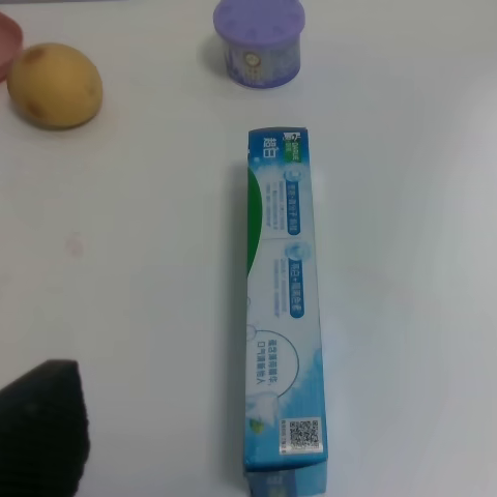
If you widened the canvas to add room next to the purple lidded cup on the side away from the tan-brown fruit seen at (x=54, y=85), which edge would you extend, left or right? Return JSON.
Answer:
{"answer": "right"}
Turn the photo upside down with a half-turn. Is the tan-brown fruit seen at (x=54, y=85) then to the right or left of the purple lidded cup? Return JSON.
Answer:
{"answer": "right"}
